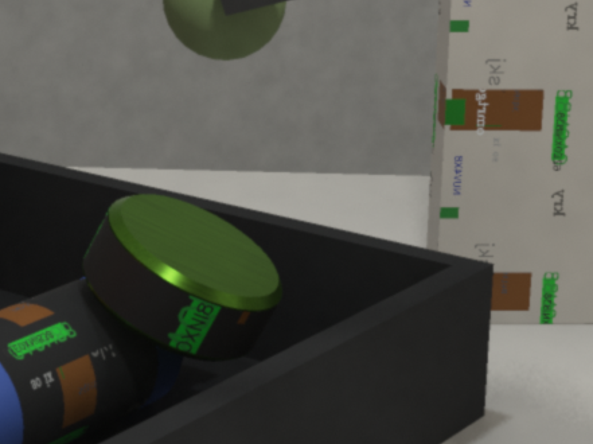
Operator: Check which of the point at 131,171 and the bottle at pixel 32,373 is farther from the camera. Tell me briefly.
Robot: the point at 131,171
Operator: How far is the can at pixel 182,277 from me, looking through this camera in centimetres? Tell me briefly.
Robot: Roughly 80.5 cm from the viewpoint.
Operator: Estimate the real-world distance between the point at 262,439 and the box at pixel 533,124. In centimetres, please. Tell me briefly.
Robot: About 31.3 cm.
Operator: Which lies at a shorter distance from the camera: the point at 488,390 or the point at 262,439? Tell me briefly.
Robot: The point at 262,439, it seems.
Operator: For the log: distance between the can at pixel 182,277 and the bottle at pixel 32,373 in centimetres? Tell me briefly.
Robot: approx 7.3 cm
